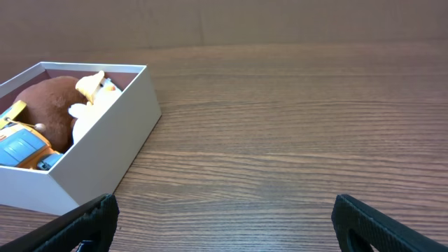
- is the brown soft toy more right than the gripper fingers
A) Yes
B) No
- B
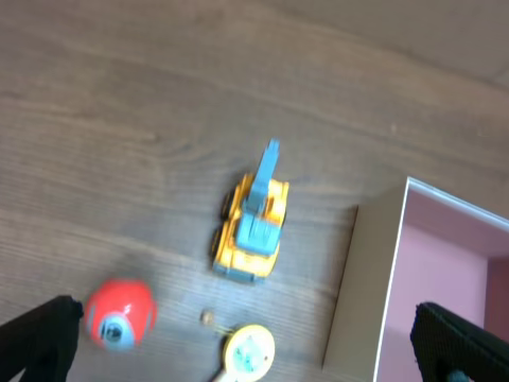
- is the ball more right than the gripper fingers
A) Yes
B) No
- B
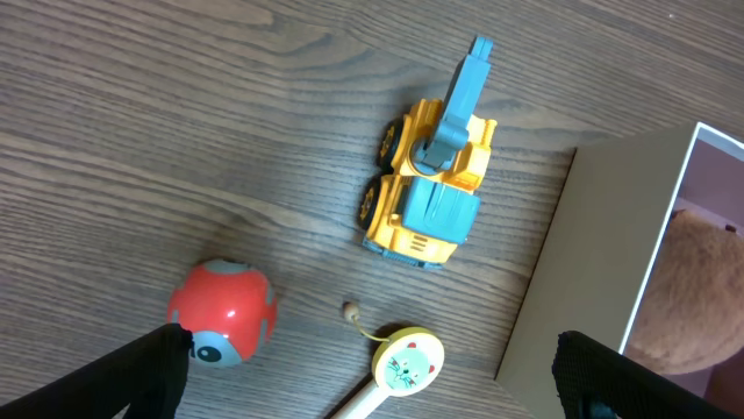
- is the brown soft toy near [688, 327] more right than the gripper fingers
A) No
B) Yes
- B
